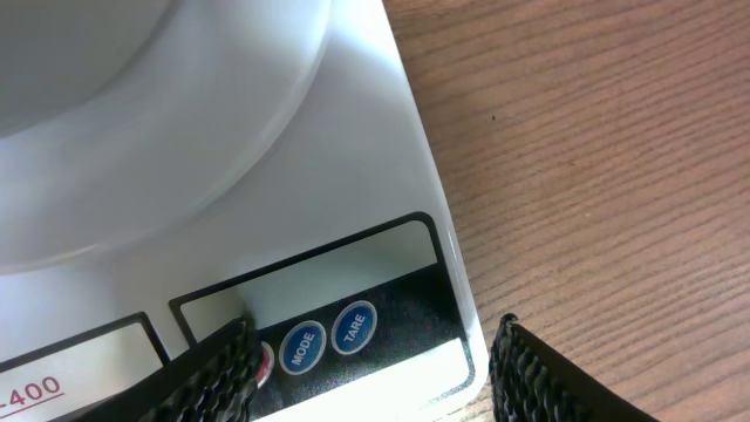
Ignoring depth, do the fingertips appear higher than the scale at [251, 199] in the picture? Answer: No.
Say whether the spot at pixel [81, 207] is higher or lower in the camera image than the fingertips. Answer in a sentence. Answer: In the camera image, the spot at pixel [81, 207] appears higher than the fingertips.
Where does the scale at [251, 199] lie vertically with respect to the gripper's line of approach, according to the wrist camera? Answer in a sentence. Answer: It's 3.5 centimetres up.
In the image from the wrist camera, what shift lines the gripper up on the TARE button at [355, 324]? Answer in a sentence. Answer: Translate 0.5 centimetres left and 0.2 centimetres up.
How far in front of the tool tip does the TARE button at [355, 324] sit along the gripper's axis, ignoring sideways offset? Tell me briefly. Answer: 0.6 centimetres along the approach axis.
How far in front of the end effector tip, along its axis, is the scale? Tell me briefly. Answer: About 1.1 centimetres along the axis.
